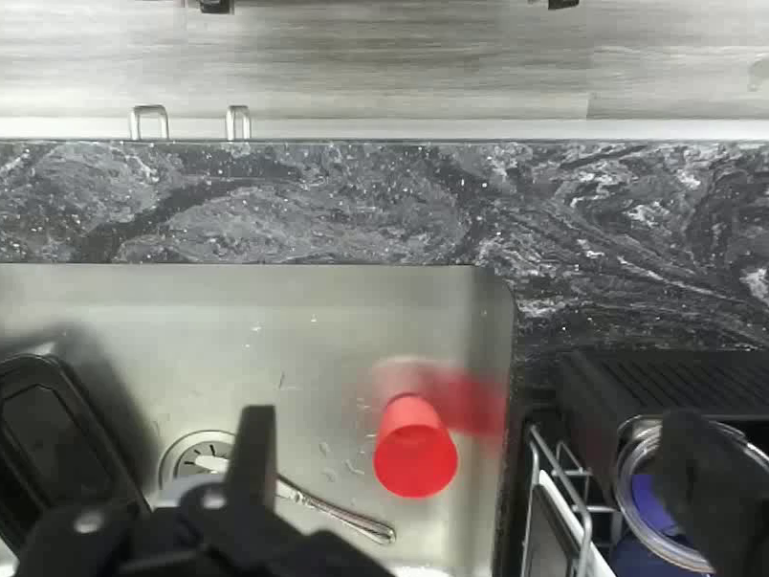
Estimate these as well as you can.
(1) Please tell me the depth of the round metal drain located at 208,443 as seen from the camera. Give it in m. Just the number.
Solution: 0.734
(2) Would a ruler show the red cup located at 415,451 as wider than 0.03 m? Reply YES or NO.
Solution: YES
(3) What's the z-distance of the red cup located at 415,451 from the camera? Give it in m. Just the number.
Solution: 0.628
